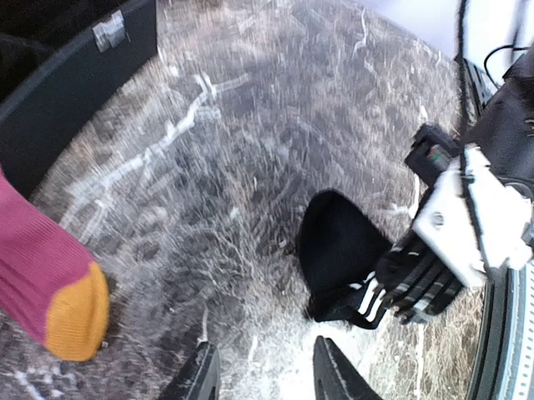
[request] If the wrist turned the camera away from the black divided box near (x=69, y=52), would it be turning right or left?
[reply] right
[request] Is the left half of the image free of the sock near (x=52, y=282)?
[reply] no
